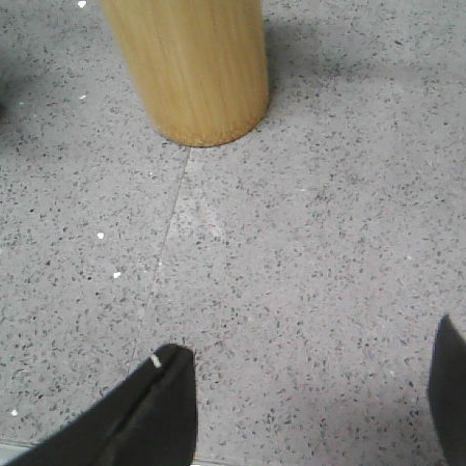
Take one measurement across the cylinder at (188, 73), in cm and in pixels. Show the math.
Real span ~ 7.8 cm
Opposite edges: (130, 73), (267, 73)
Apparent span = 267 - 130 = 137 px
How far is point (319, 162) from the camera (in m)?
0.306
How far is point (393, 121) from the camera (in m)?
0.318
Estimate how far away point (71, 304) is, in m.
0.268
